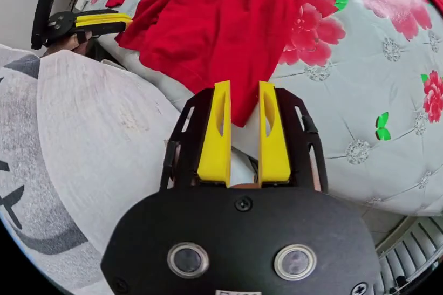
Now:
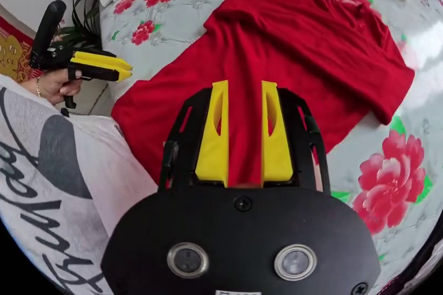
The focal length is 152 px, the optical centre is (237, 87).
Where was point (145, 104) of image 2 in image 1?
[133, 20]
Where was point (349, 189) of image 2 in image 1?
out of view
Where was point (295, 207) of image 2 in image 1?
on the gripper
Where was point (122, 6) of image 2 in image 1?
out of view
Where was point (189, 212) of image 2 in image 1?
on the gripper
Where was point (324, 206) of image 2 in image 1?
on the gripper
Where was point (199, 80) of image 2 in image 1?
out of view
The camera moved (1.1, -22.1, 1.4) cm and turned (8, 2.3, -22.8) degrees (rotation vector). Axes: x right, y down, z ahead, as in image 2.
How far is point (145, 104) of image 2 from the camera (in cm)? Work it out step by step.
In image 1: (133, 20)
Lens distortion: too large to triangulate
Estimated depth ≈ 26.7 cm
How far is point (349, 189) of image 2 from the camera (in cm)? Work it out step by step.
In image 1: out of view, so can't triangulate
Estimated depth ≈ 16.9 cm
